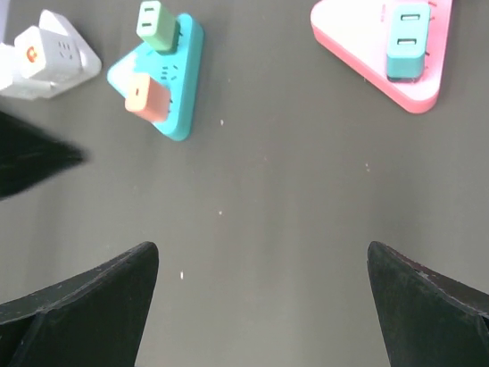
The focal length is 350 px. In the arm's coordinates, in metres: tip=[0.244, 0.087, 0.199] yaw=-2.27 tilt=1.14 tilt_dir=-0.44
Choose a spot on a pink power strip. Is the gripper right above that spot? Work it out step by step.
Pink power strip: at (352, 20)
Spot straight below the gripper: (367, 260)
Gap right in the image ≈ 0.010 m, after correcting for the viewing angle (in raw pixels, the point is left of the landing spot)
Gap up in the image ≈ 0.203 m
Image right, in the arm's axes = (cos(yaw), sin(yaw)) = (cos(-2.27), sin(-2.27)) = (-0.644, -0.765)
Image up, in the arm's axes = (-sin(yaw), cos(yaw)) = (0.765, -0.644)
Move = gap right · image right + gap up · image up = 0.010 · (-0.644, -0.765) + 0.203 · (0.765, -0.644) = (0.149, -0.138) m
New position = tip + move = (0.244, 0.087) + (0.149, -0.138) = (0.393, -0.051) m
Length of the move = √(0.149² + (-0.138)²) = 0.203 m
Lined up (within 0.02 m)? 0.203 ≥ 0.02, so no
